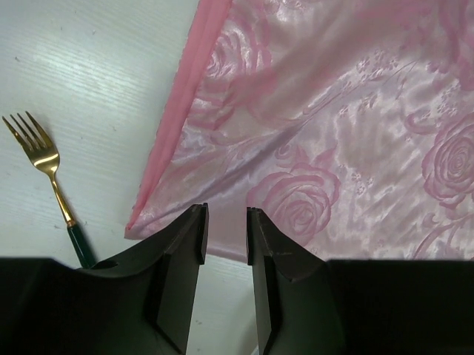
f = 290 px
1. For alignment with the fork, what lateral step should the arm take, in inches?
left: 6.6
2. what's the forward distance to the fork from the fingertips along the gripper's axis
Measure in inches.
3.9
